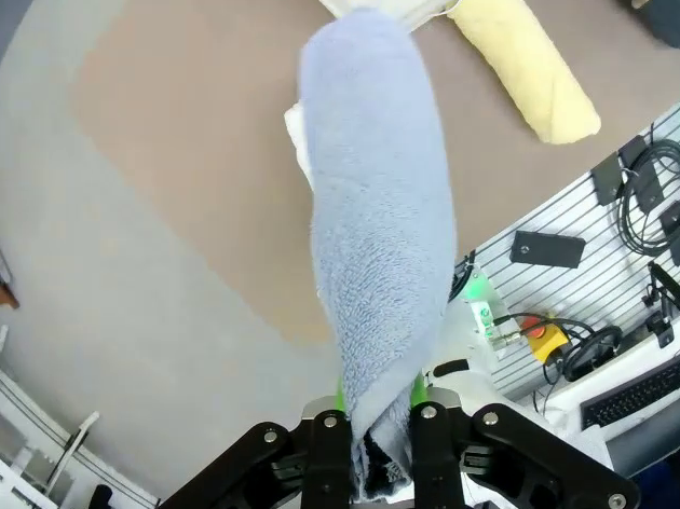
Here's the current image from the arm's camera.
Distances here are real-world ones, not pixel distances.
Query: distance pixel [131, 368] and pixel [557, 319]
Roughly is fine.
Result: ~2199 mm
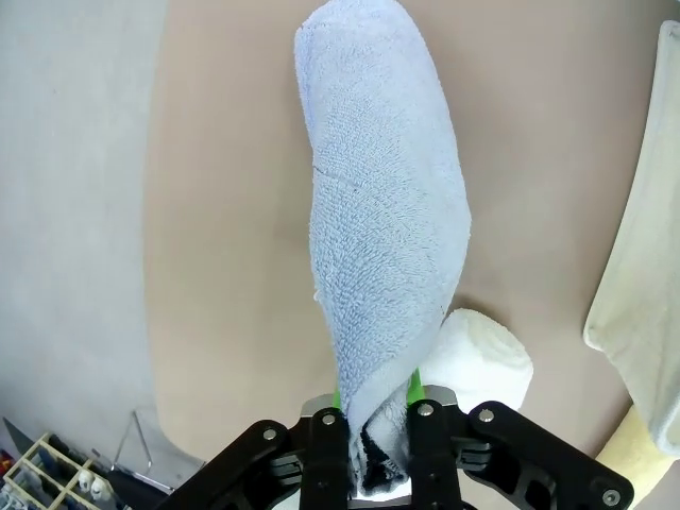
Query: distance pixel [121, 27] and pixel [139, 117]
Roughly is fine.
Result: ~365 mm
